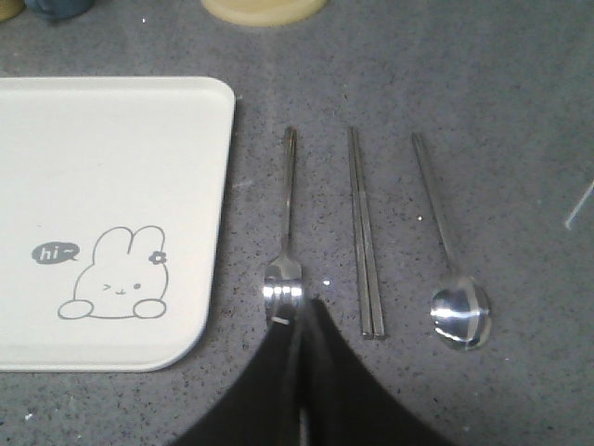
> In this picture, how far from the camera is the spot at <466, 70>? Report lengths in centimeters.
43.3 centimeters, roughly.
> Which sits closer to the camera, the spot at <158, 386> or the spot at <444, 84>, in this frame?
The spot at <158, 386> is in front.
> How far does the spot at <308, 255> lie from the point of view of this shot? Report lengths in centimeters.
The spot at <308, 255> sits about 31.4 centimeters away.
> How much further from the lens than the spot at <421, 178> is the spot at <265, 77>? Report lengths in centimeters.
I'd say 7.9 centimeters.
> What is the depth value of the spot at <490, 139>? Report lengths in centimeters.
That's 37.7 centimeters.
